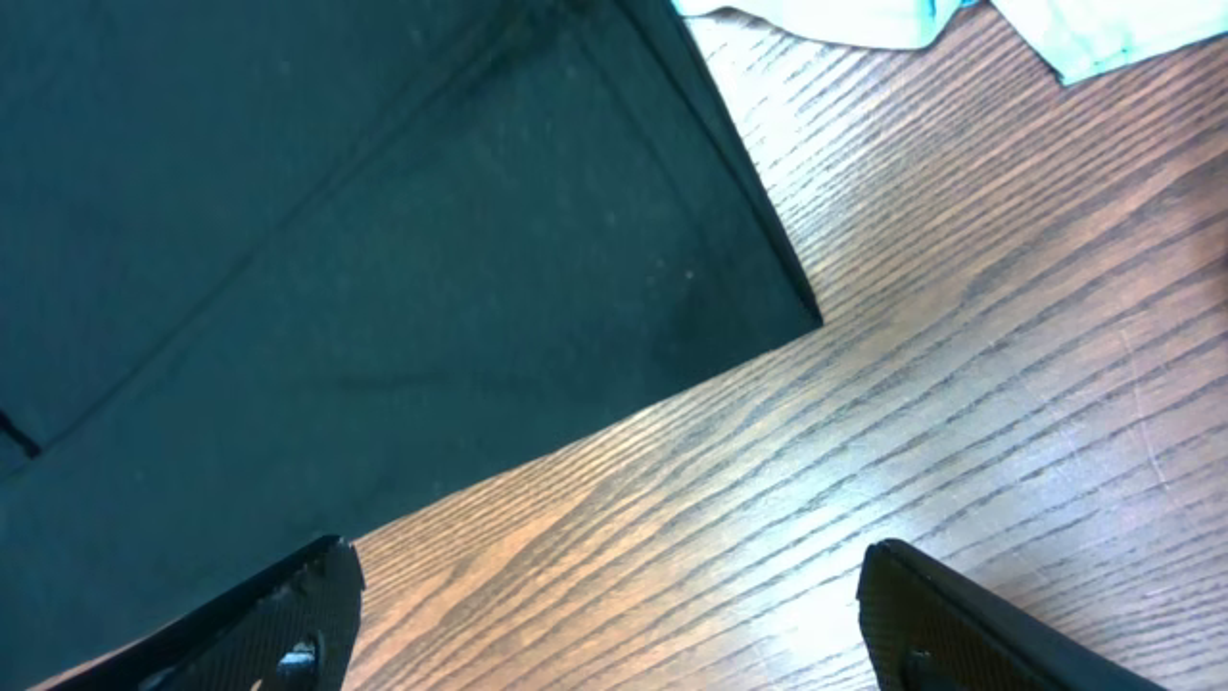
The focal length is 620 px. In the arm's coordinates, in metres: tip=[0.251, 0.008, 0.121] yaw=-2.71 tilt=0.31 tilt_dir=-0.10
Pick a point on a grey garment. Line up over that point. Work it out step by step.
Grey garment: at (394, 240)
Going straight down, the gripper lands at: (713, 345)
Error right in the picture ≈ -0.126 m
Error up in the picture ≈ 0.032 m
Picture right, in the arm's axes = (cos(yaw), sin(yaw)) = (cos(-2.71), sin(-2.71)) = (-0.908, -0.418)
Picture up, in the arm's axes = (-sin(yaw), cos(yaw)) = (0.418, -0.908)
Move = error right × picture right + error up × picture up = -0.126 × (-0.908, -0.418) + 0.032 × (0.418, -0.908) = (0.128, 0.024) m
Goal = tip + move = (0.251, 0.008) + (0.128, 0.024) = (0.379, 0.032) m
Distance to move = √(0.128² + 0.024²) = 0.130 m
Already lined up (within 0.02 m)? 0.130 ≥ 0.02, so no
